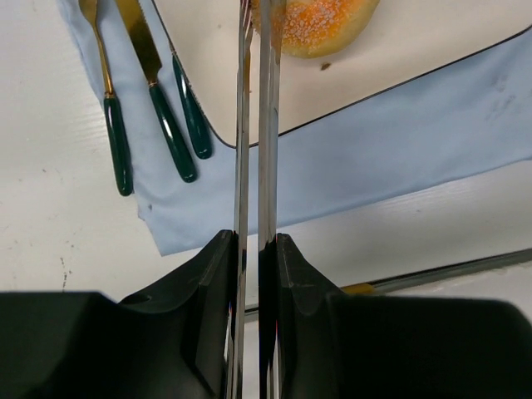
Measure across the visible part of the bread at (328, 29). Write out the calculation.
True size ≈ 4.9 cm
Endpoints: (283, 29), (363, 29)
Size in the image = 363 − 283 = 80 px
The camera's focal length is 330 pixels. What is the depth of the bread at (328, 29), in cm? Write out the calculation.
Distance from the camera = focal length × true size / size in the image = 330 × 4.9 / 80 = 20.2 cm
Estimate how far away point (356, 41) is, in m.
0.239
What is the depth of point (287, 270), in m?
0.097
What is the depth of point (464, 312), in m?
0.033
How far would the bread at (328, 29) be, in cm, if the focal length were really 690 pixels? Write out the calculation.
Distance from the camera = focal length × true size / size in the image = 690 × 4.9 / 80 = 42.3 cm
